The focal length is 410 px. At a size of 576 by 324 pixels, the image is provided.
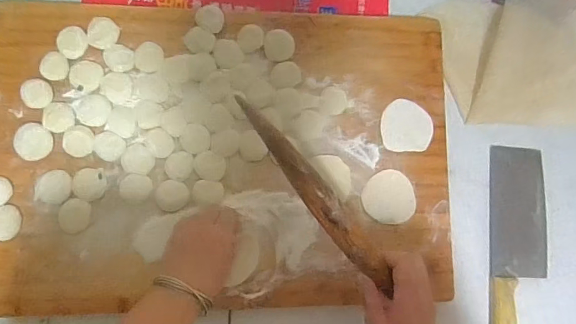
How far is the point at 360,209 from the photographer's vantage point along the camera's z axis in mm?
516

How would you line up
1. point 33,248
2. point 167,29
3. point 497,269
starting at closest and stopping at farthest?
1. point 33,248
2. point 167,29
3. point 497,269

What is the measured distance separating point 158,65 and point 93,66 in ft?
0.250

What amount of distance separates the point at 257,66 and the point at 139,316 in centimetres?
31.8

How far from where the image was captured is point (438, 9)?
0.610 metres

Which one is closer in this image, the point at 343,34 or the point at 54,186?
the point at 54,186

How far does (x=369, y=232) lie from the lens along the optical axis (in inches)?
20.18

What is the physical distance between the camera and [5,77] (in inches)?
17.95

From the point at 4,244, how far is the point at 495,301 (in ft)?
2.019

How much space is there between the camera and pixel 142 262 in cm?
46.3

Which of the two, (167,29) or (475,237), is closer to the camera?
(167,29)

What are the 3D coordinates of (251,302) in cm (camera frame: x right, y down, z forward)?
(-4.4, 16.9, 48.1)

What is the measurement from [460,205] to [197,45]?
0.419 meters

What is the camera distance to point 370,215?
516 mm

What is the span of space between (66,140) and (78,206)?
0.260ft

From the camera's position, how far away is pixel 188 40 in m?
0.498

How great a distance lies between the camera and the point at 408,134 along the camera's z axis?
1.772 ft

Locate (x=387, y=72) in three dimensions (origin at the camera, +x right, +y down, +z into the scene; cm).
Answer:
(13.0, -11.7, 54.8)

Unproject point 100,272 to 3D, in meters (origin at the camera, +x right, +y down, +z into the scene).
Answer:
(-0.219, 0.129, 0.454)

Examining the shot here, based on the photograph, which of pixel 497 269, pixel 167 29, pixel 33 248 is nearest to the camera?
pixel 33 248

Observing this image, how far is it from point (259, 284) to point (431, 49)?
0.383m

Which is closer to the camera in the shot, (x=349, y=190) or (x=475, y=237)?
(x=349, y=190)

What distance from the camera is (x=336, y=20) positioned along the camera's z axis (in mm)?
541
